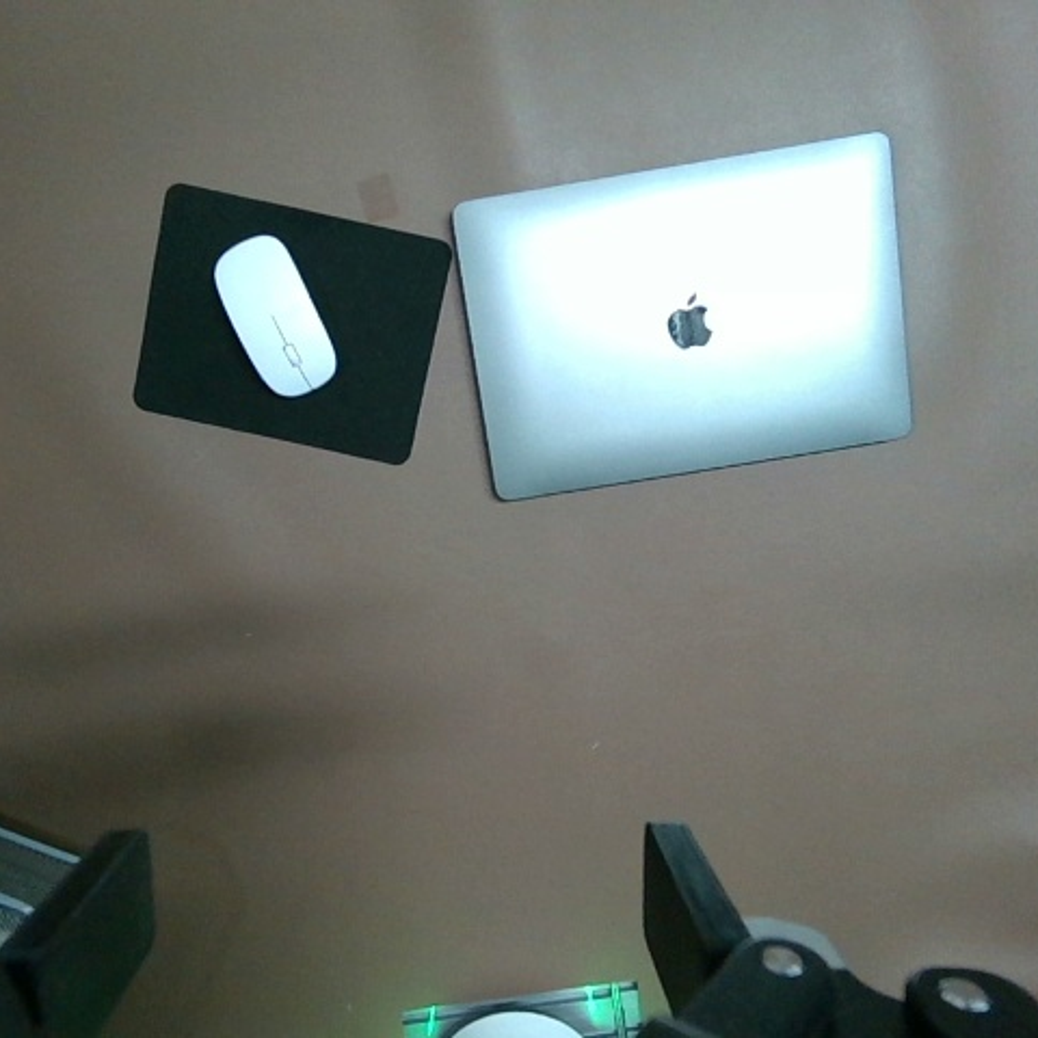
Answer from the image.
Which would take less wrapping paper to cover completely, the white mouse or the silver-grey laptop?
the white mouse
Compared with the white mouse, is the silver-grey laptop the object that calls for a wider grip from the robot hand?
yes
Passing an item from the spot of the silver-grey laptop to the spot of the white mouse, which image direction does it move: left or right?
left
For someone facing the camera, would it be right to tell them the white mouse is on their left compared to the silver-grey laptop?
no
